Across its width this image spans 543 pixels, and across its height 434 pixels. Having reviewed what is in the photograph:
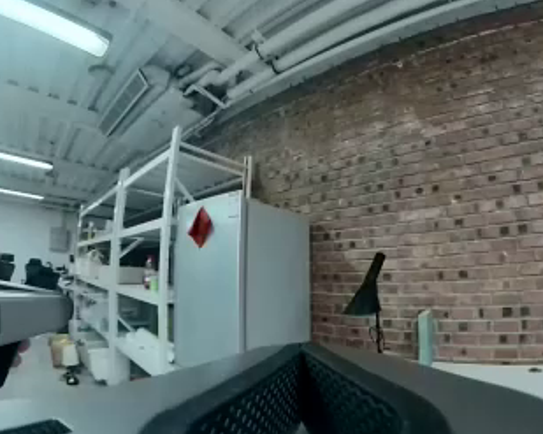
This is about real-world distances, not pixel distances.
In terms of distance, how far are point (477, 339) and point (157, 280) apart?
5.678ft

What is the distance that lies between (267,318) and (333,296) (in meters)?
0.431

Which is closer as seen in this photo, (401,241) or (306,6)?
(401,241)

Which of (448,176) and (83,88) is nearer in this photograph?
(448,176)

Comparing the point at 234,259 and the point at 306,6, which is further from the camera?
the point at 306,6

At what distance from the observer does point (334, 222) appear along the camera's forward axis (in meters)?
1.467

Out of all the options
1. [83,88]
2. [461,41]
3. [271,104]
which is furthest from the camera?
[83,88]

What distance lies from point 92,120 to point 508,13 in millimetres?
3797

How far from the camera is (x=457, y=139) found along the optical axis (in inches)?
41.68

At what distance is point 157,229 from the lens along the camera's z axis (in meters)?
1.507

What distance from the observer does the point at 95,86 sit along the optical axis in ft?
7.485

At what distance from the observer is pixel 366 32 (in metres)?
1.290

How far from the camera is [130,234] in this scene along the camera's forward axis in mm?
1782

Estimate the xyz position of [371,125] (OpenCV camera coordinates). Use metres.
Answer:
(0.558, -0.521, 1.384)

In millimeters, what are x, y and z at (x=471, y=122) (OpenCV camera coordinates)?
(950, -460, 1016)

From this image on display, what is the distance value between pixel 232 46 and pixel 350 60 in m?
0.864

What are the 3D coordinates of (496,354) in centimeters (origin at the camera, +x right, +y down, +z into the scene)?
(93.5, 60.3, 82.3)

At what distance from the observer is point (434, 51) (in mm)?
1163

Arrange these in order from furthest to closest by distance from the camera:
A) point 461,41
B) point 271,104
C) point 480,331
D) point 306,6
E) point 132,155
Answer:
point 132,155, point 271,104, point 306,6, point 461,41, point 480,331

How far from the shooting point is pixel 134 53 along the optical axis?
190.2cm

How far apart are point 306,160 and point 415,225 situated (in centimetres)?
79.9

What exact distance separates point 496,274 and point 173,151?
1.733 m

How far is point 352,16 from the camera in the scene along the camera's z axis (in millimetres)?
1299
